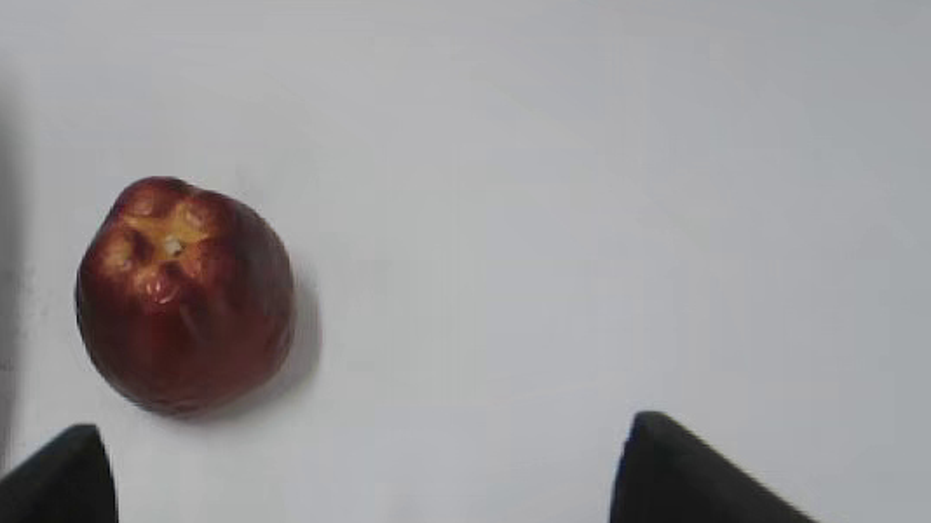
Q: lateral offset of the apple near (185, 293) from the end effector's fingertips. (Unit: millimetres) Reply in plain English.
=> I need to move sideways to line up with the apple near (185, 293), and the move is 46 mm left.
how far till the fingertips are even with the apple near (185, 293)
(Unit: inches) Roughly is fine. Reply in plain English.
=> The approach depth from the fingertips to the apple near (185, 293) is about 4 in.
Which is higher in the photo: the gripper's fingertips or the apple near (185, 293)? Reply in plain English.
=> The apple near (185, 293) is higher in the photo.
